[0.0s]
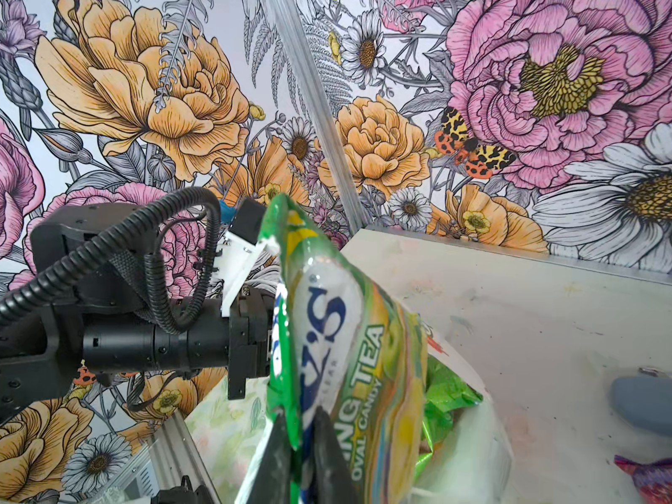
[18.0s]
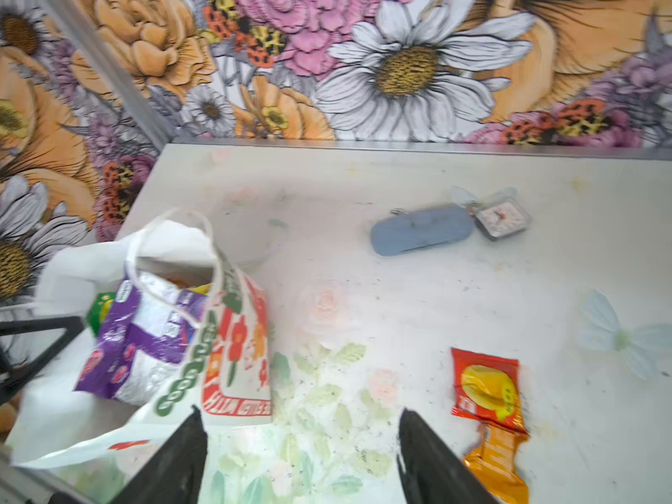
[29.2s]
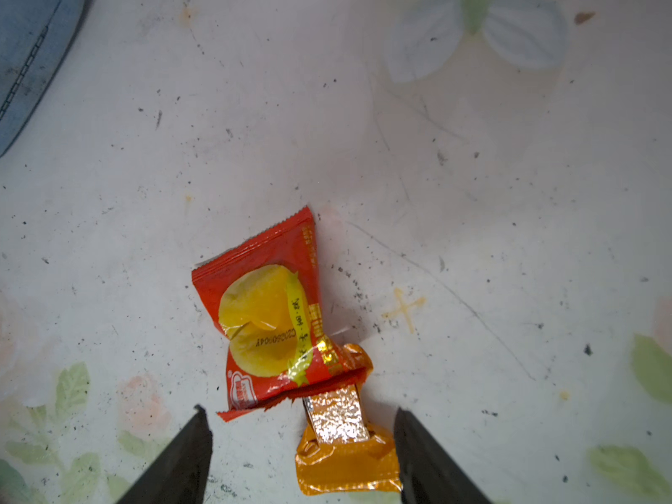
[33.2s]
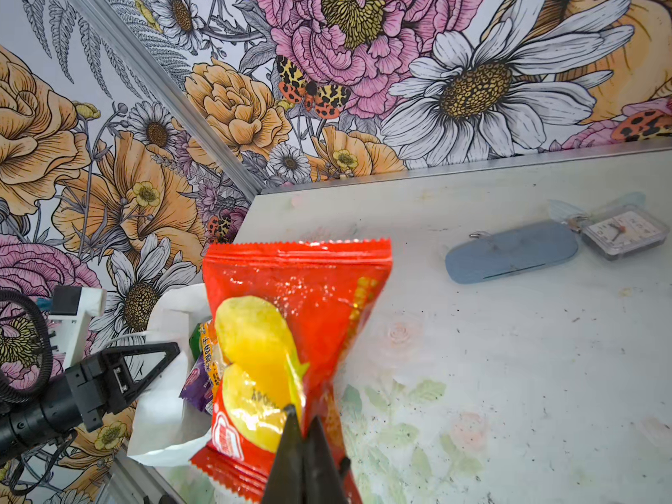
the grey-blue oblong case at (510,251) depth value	44.1 cm
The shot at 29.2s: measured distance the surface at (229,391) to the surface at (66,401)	16.1 cm
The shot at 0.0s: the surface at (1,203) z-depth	38.6 cm
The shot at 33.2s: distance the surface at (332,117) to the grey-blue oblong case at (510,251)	41.6 cm
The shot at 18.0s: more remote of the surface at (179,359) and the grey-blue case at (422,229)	the grey-blue case at (422,229)
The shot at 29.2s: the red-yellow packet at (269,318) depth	15.5 cm
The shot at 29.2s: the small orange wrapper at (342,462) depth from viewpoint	16.6 cm
